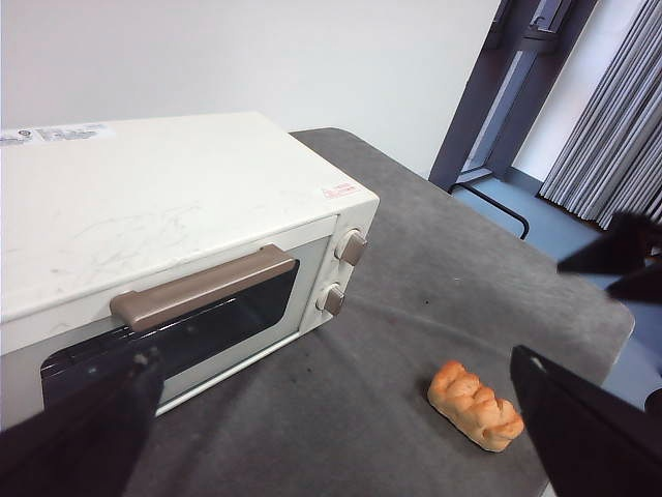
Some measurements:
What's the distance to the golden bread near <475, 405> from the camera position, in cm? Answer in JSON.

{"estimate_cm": 51.3}

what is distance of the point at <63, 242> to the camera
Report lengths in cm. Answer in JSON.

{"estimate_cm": 29.8}

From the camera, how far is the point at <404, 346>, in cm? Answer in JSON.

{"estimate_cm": 62.3}

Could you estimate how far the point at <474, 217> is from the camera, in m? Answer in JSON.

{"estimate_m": 1.004}

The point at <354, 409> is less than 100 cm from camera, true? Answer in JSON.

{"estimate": true}

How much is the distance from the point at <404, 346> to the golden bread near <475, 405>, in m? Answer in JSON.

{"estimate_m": 0.132}

